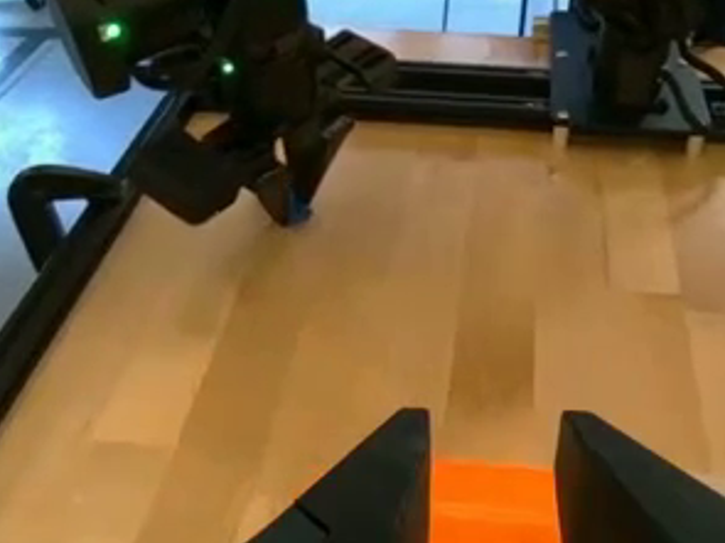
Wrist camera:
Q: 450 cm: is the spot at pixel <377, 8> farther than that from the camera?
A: no
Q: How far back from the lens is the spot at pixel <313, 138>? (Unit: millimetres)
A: Roughly 515 mm from the viewpoint.
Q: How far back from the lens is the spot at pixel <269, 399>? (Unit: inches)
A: The spot at pixel <269, 399> sits about 17.6 in away.
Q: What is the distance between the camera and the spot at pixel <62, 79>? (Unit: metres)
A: Looks like 2.683 m.
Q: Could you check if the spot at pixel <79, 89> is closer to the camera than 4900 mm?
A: yes
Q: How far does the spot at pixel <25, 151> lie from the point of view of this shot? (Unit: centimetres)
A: It's roughly 235.8 cm from the lens.
